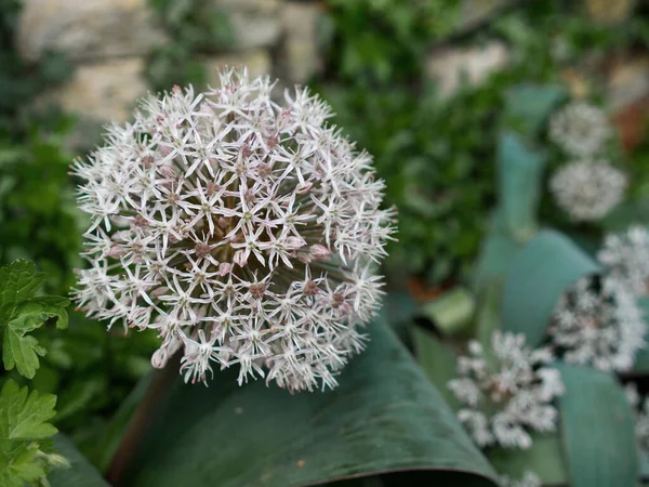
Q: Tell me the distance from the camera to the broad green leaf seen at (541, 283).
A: 55.0 centimeters
